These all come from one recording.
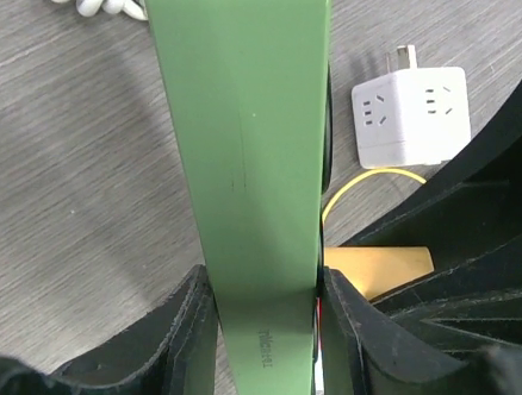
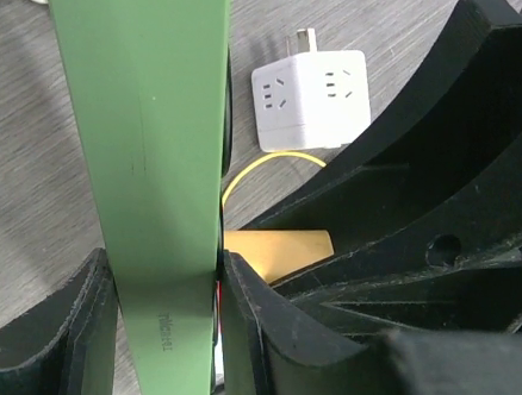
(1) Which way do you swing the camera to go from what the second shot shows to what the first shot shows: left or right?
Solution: left
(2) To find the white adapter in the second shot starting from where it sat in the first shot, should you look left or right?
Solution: left
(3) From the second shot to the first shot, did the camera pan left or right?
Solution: left
